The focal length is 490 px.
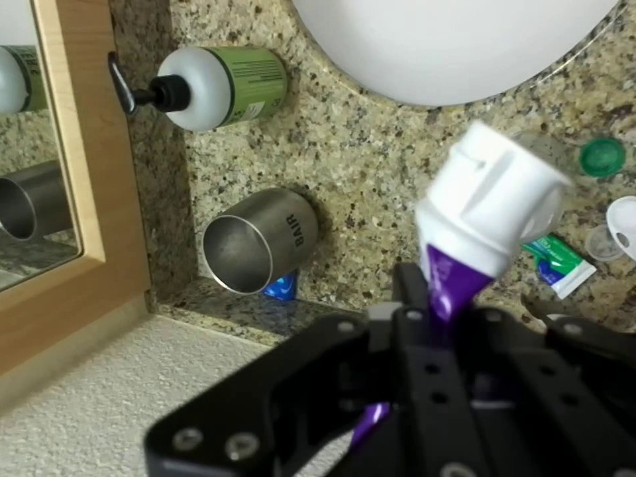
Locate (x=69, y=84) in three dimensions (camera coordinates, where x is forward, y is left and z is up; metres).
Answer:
(0.431, 0.214, 0.133)

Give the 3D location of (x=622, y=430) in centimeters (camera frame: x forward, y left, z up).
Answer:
(7.6, -4.9, -3.1)

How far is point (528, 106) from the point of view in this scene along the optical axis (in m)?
0.399

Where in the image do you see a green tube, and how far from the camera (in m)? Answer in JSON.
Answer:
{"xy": [557, 265], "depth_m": 0.411}

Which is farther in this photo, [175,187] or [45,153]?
[45,153]

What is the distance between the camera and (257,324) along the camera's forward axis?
0.528 meters

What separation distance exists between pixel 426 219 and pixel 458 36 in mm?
348

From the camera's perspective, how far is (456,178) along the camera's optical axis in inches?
5.01

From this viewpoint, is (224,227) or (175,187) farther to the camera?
(175,187)

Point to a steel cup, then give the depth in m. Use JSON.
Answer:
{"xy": [263, 238], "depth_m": 0.429}

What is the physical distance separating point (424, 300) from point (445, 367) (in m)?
0.040

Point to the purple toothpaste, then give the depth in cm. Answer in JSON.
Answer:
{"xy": [454, 281], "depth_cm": 12.6}

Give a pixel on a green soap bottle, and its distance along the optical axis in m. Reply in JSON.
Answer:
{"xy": [226, 85], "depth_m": 0.397}

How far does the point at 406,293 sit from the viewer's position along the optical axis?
0.145 m

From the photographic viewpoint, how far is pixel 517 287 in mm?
450

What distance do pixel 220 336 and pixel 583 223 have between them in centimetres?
38.2

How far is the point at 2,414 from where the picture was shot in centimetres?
43.5

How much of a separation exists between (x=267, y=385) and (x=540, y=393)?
0.172 ft

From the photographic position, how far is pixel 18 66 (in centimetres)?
49.5

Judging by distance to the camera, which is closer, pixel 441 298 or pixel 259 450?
pixel 259 450

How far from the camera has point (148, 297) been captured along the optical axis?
1.884ft
